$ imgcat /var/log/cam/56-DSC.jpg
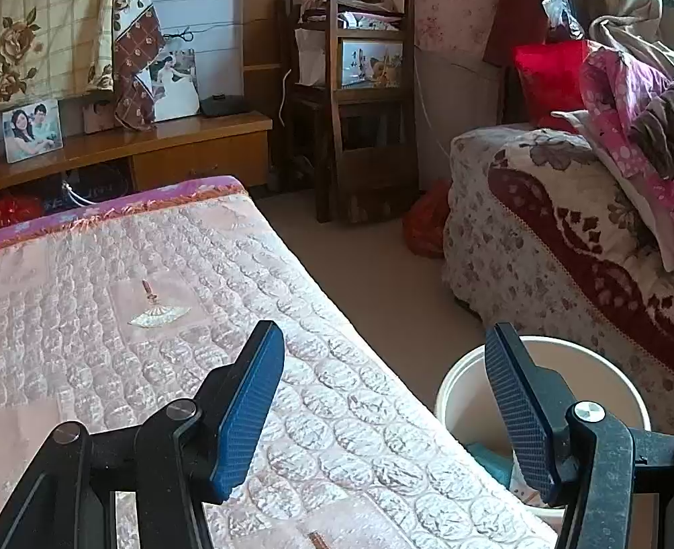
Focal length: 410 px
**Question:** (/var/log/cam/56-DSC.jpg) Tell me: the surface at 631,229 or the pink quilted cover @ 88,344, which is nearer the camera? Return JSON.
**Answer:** {"result": "pink quilted cover @ 88,344"}

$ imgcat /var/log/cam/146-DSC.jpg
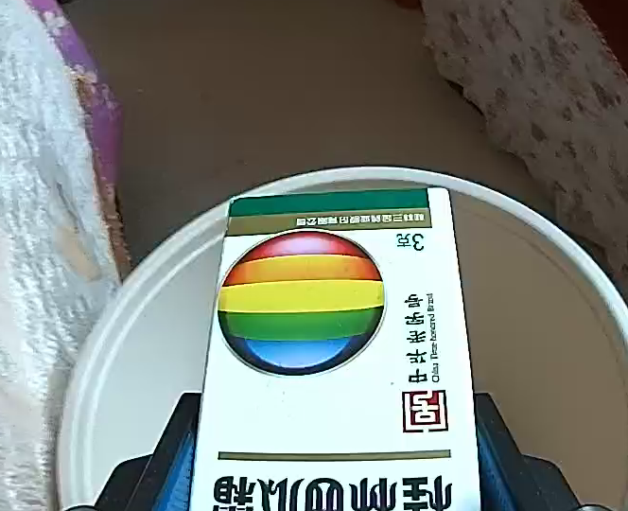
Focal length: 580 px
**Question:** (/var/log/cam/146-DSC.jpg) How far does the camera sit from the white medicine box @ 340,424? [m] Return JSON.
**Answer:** {"result_m": 0.097}

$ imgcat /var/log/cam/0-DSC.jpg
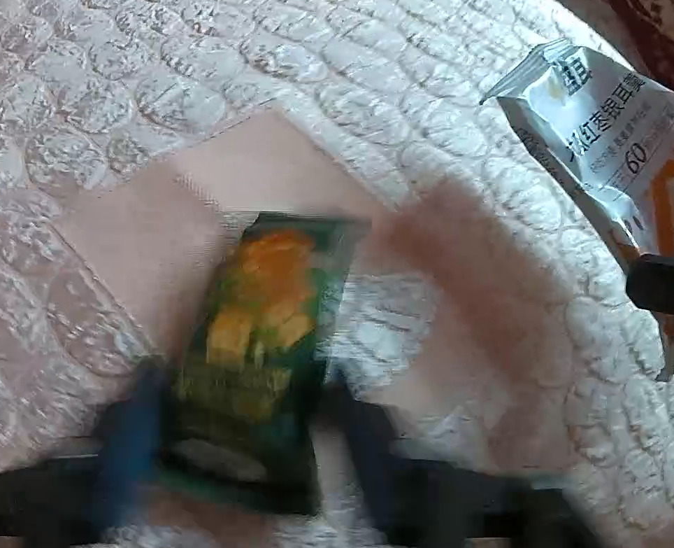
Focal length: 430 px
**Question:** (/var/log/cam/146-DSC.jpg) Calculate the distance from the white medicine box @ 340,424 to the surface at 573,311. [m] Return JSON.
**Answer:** {"result_m": 0.198}

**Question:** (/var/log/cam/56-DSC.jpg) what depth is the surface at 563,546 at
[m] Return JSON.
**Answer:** {"result_m": 0.049}

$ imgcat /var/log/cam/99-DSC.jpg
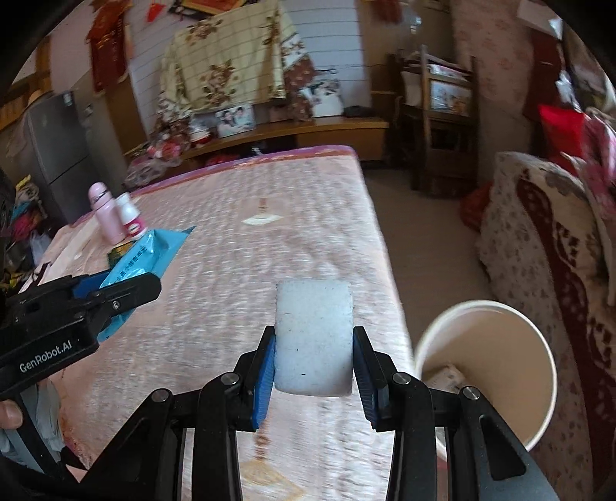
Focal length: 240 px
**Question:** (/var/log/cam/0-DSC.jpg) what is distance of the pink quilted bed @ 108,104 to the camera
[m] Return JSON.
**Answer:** {"result_m": 0.154}

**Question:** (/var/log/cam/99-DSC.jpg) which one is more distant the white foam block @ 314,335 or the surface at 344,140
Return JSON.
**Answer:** {"result": "surface at 344,140"}

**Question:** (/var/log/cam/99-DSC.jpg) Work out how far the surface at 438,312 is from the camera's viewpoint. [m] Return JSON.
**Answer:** {"result_m": 0.713}

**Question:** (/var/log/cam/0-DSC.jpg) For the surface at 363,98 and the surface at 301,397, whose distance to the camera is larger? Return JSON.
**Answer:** {"result": "surface at 363,98"}

